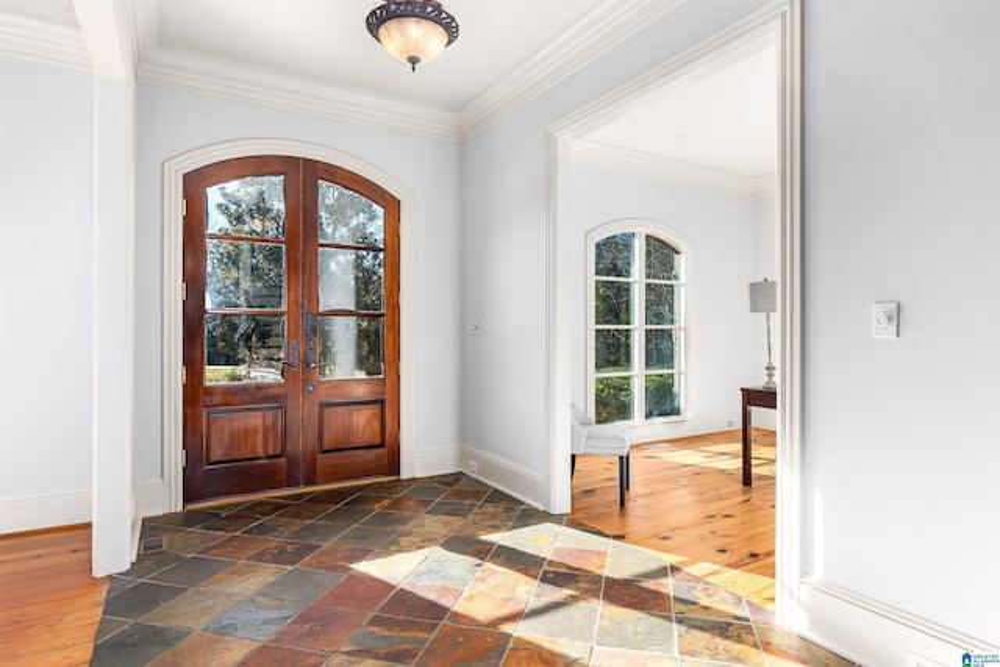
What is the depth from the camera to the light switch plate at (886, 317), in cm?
203.9
